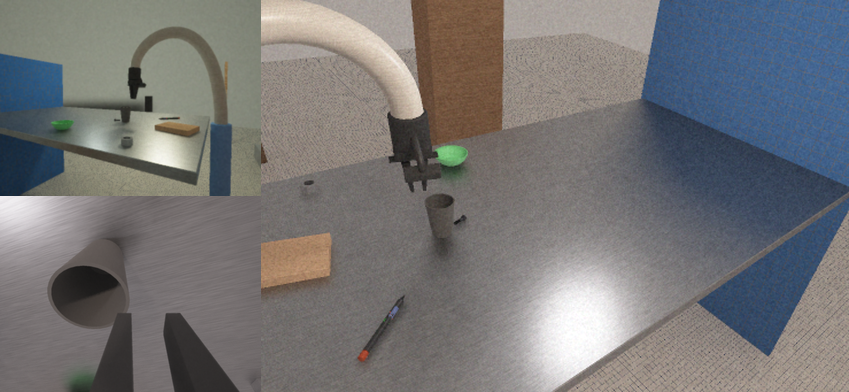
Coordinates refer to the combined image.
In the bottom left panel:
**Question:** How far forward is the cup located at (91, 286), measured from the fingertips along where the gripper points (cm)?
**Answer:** 10.3 cm

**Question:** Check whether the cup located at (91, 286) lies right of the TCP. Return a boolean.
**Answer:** False

